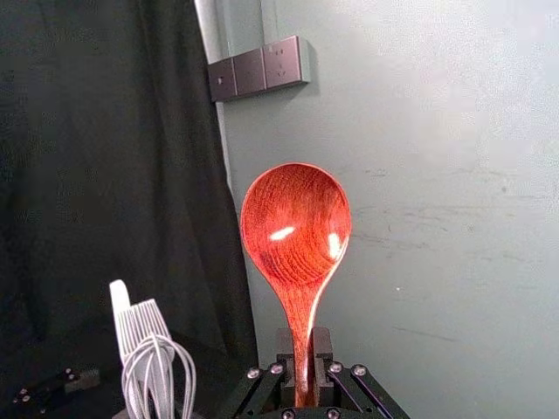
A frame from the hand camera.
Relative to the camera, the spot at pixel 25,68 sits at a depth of 64.1 centimeters.
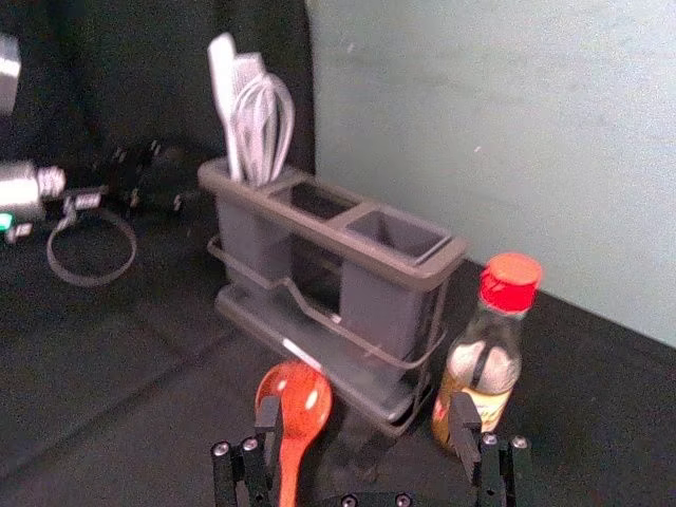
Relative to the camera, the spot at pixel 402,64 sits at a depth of 82.6 centimeters.
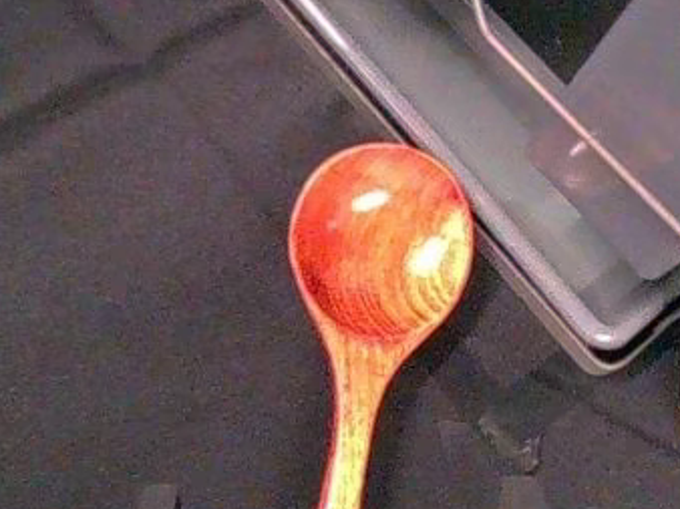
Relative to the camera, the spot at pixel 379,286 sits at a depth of 26.6 centimeters.
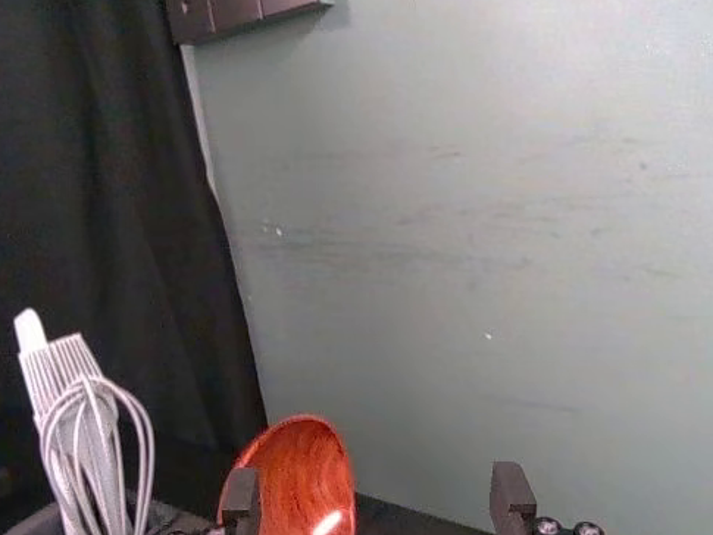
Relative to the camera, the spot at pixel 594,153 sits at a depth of 62.9 centimeters.
